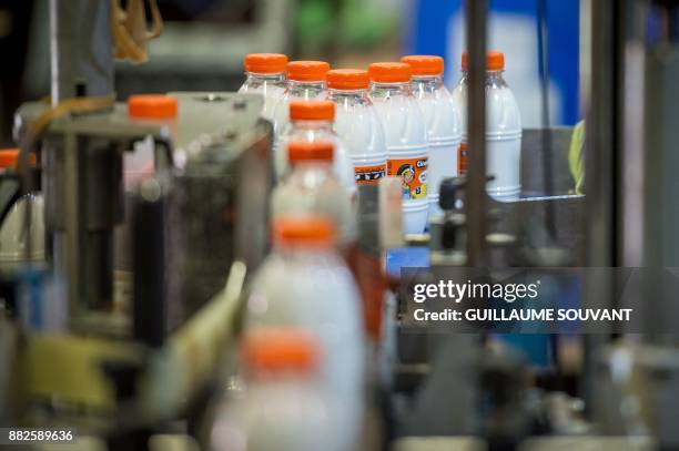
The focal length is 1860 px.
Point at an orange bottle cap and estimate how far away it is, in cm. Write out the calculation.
Position in the image: (280, 351)
Edges: (241, 350), (320, 352)
Size in the image = sqrt((320 - 241)^2 + (352 - 350)^2) = 79 px
Real size ≈ 4.5 cm
Depth = focal length * real size / size in the image = 1860 * 4.5 / 79 = 105.9 cm
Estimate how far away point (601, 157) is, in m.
1.267
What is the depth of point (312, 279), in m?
1.158
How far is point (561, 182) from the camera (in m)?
1.809
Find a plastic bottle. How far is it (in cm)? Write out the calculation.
Position in the image: (402, 137)
Edges: (388, 62), (422, 231)
Size in the image = sqrt((422 - 388)^2 + (231 - 62)^2) = 172 px
Real size ≈ 15.5 cm
Depth = focal length * real size / size in the image = 1860 * 15.5 / 172 = 167.6 cm
